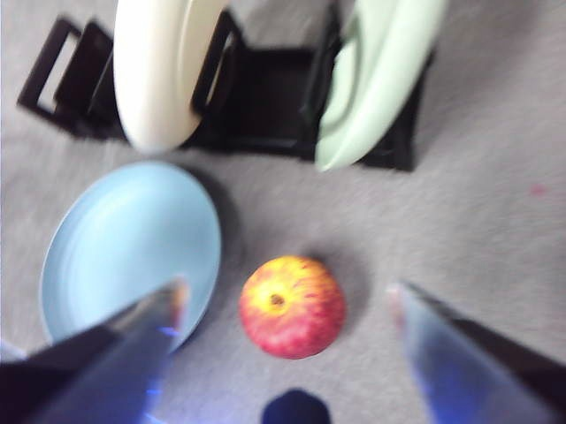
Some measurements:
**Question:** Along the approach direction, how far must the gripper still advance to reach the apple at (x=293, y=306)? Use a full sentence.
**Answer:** Depth-wise, along the approach, the apple at (x=293, y=306) lies in front of the fingers by 101 millimeters.

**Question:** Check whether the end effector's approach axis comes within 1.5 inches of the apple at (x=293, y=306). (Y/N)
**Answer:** N.

